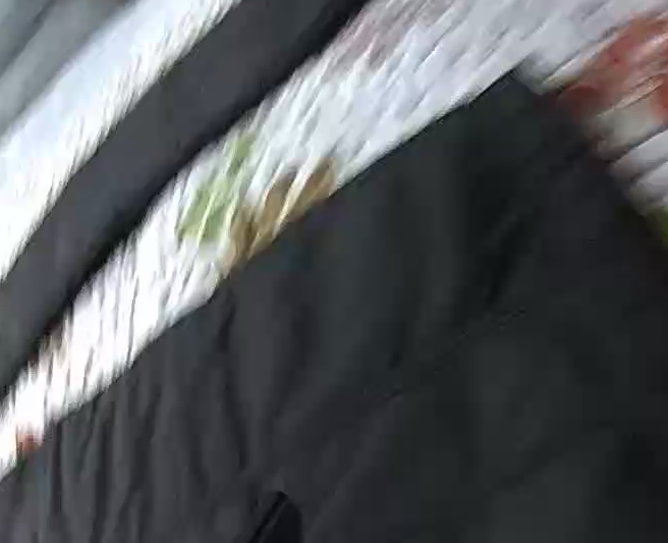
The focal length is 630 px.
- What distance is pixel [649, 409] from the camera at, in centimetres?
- About 15.3 cm.
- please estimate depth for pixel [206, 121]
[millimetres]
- About 431 mm.
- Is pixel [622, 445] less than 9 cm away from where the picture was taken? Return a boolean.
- False
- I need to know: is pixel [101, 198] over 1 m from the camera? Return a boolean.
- False
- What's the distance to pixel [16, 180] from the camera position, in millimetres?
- About 825 mm.
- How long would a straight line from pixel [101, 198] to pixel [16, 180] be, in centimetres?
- About 44.8 cm.
